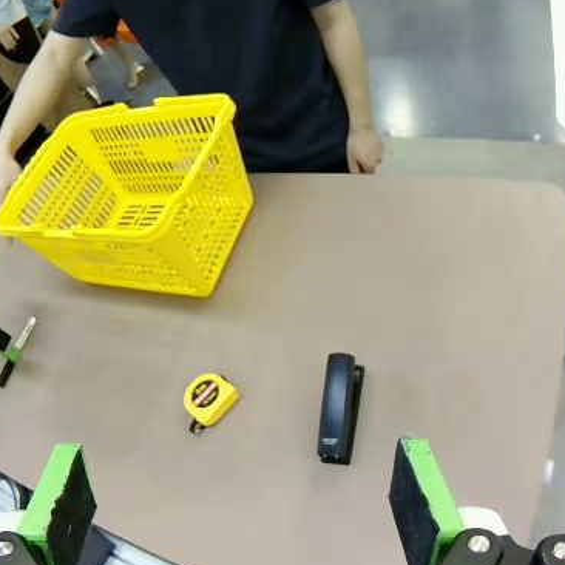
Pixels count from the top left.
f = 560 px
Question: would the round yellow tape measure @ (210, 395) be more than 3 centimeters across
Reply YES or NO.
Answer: YES.

